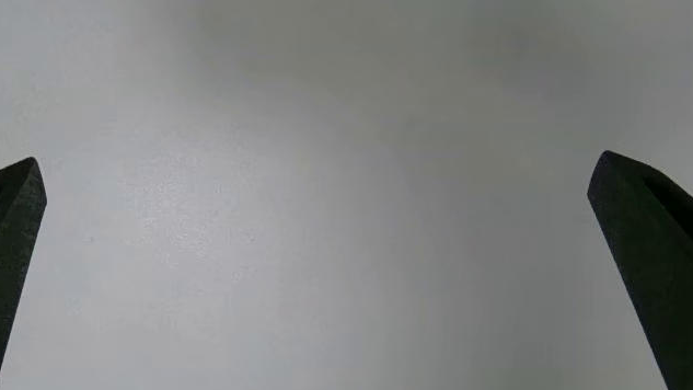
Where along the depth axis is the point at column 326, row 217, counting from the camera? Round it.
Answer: ~25cm.
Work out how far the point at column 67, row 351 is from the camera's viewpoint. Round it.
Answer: ~25cm.
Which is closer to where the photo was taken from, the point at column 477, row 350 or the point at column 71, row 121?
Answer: The point at column 71, row 121.
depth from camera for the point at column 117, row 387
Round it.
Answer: ~26cm.
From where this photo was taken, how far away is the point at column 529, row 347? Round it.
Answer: ~27cm.
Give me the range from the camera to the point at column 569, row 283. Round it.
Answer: ~27cm.
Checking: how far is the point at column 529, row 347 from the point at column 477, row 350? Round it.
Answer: ~2cm.
